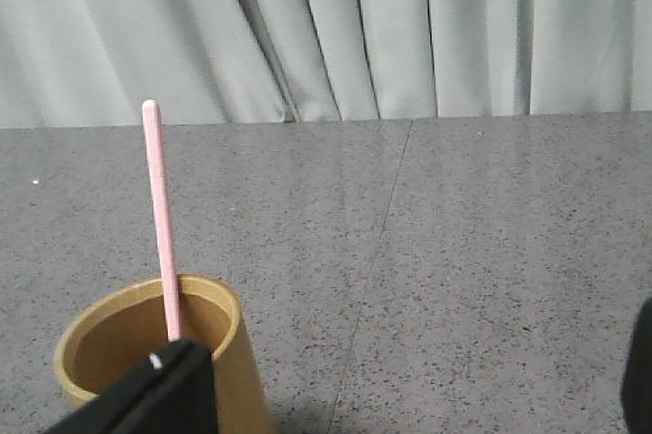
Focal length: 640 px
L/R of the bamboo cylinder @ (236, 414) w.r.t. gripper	Left
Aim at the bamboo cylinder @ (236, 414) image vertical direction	Down
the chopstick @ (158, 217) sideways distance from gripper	Left by 12.4 cm
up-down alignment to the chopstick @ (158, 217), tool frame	Down by 4.6 cm
